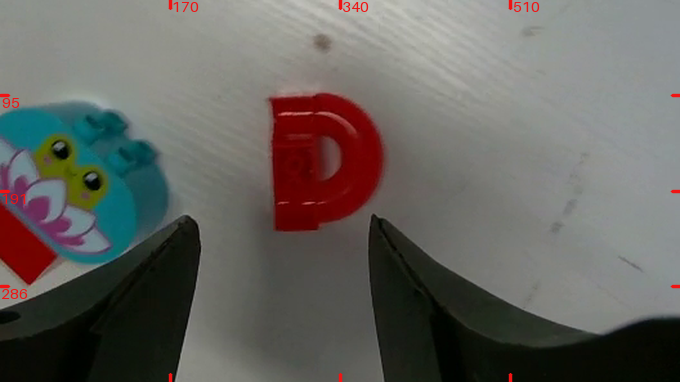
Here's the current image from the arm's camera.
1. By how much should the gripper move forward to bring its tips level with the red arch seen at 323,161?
Roughly 0.043 meters
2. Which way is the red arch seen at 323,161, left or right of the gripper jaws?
Right
